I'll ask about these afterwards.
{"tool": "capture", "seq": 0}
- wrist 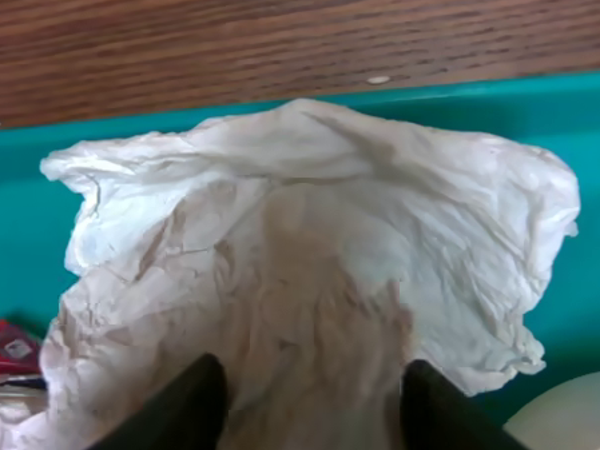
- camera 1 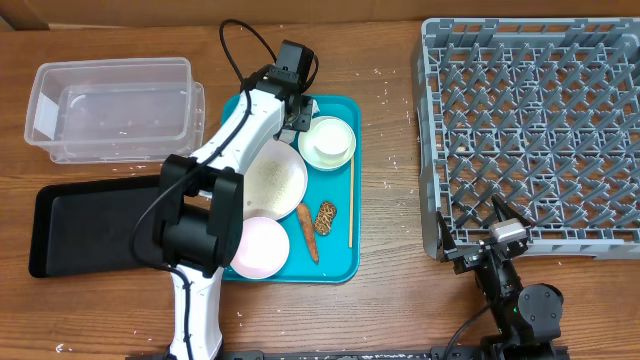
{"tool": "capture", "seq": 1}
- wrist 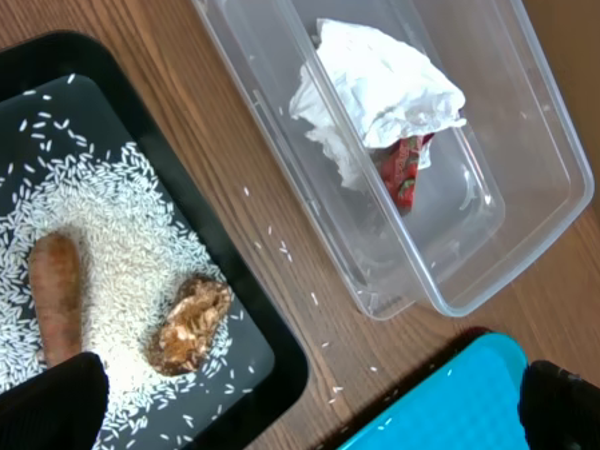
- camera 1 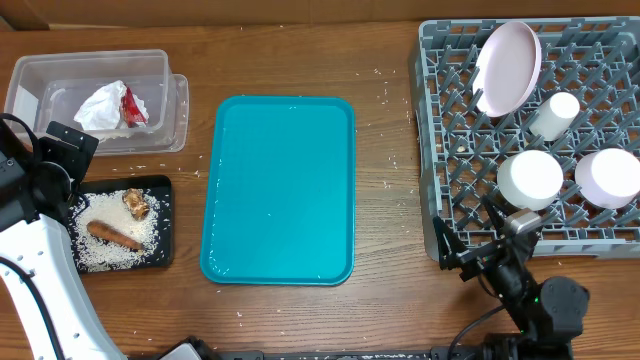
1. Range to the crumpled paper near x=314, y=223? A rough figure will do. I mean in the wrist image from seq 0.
5 inches, roughly.
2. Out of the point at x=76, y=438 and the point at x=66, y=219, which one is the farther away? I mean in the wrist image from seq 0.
the point at x=66, y=219
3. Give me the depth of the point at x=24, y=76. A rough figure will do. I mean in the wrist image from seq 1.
Looks like 10 inches.
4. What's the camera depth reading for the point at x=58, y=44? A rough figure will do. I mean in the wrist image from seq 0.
Somewhere near 6 inches.
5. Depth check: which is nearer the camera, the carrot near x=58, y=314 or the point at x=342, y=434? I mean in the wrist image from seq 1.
The carrot near x=58, y=314 is nearer the lens.
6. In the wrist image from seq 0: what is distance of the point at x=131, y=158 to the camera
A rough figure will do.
The camera is 4 inches from the point at x=131, y=158.
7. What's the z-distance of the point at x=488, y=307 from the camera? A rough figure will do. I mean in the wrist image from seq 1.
Depth: 16 inches.
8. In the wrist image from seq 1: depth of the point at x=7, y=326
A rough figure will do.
10 inches.
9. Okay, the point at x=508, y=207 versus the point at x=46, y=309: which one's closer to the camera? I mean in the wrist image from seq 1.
Should be the point at x=46, y=309.
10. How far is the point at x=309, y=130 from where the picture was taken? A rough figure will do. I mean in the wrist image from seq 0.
Around 4 inches.
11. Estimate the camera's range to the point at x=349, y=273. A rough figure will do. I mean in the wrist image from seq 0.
It's roughly 4 inches from the lens.
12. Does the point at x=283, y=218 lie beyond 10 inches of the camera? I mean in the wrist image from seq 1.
yep
